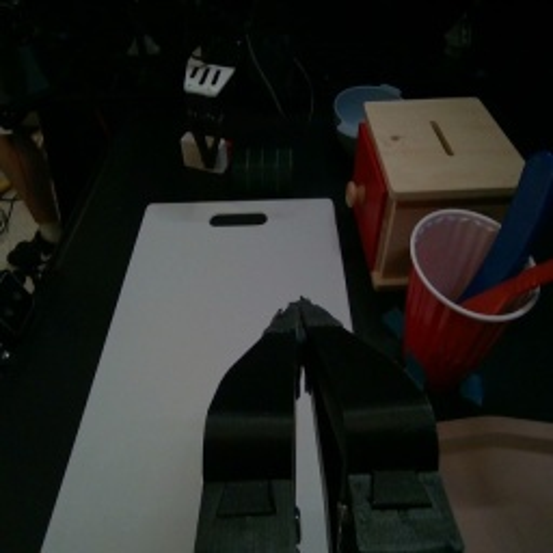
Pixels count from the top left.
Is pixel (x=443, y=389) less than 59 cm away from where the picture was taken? Yes
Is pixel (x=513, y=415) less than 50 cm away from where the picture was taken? Yes
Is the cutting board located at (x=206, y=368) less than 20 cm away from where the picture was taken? No
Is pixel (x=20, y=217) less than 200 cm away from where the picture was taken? Yes
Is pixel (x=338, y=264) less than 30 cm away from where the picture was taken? No
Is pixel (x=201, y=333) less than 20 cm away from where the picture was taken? No
